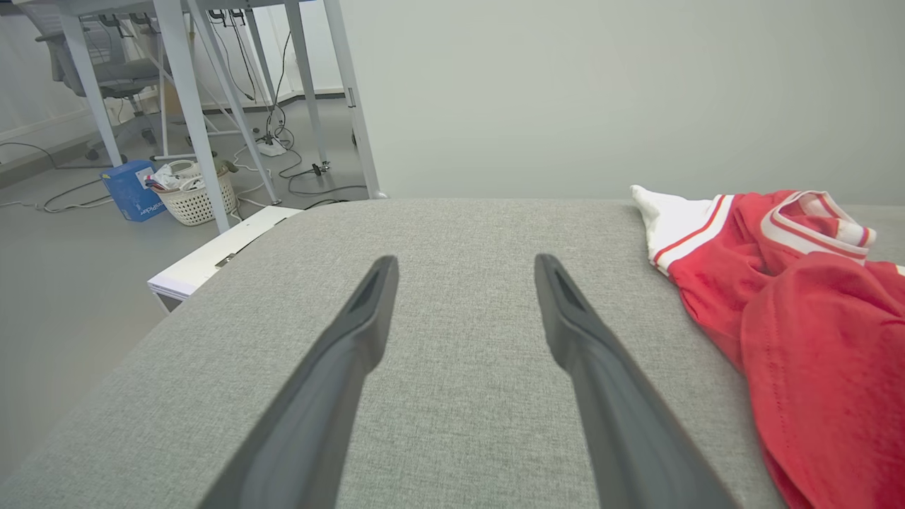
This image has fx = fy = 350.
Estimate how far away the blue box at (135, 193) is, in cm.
127.5
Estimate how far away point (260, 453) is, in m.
0.05
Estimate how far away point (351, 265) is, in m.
0.33
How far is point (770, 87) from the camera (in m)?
0.47
